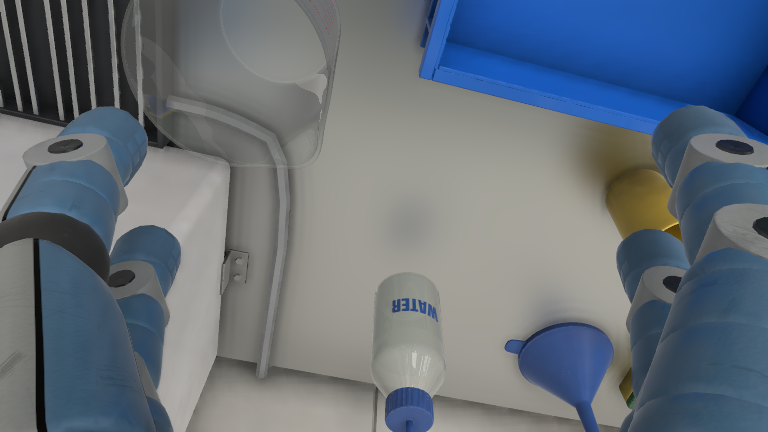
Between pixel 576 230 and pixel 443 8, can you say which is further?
pixel 576 230

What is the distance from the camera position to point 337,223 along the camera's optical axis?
0.503 m

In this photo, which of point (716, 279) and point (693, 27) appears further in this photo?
point (693, 27)

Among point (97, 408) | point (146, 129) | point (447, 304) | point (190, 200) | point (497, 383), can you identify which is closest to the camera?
point (97, 408)

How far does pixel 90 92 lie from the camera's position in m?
0.411

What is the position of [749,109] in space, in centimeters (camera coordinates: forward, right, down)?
(40.9, 31.2, -9.1)

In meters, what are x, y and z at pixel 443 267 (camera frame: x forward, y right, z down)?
(0.530, 0.066, 0.057)

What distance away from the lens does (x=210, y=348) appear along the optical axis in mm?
538

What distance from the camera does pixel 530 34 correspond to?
0.393m

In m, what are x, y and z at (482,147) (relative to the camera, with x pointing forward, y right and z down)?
(0.452, 0.093, -0.065)

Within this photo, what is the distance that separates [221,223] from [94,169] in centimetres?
37.5

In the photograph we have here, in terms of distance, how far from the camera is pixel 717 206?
0.271 feet

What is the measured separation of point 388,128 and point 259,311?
0.917 ft

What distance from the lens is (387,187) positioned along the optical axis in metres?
0.478

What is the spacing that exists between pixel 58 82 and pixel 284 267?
10.64 inches

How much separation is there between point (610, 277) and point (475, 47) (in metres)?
0.302

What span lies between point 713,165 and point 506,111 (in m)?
0.352

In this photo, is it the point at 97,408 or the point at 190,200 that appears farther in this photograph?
the point at 190,200

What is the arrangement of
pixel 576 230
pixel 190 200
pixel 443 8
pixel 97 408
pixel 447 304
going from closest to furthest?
1. pixel 97 408
2. pixel 443 8
3. pixel 190 200
4. pixel 576 230
5. pixel 447 304

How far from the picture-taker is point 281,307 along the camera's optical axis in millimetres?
569

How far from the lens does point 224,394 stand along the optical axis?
60.1cm

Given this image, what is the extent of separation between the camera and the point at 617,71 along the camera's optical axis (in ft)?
1.336

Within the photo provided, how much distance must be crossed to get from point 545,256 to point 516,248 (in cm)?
3.4
